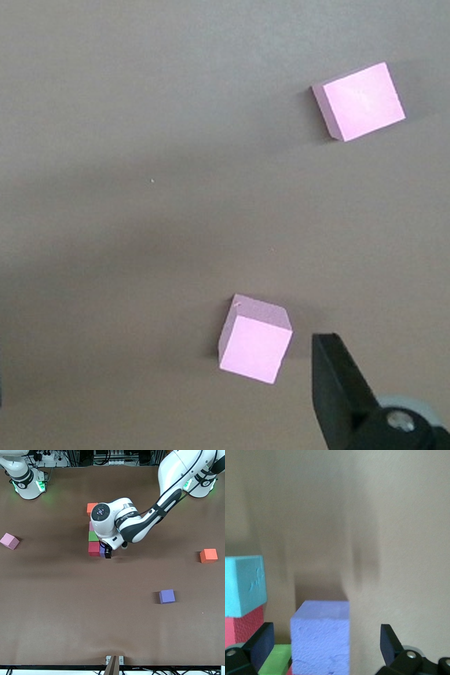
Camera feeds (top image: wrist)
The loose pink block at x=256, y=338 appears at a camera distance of 0.54 m.
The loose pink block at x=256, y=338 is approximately 0.07 m in width.
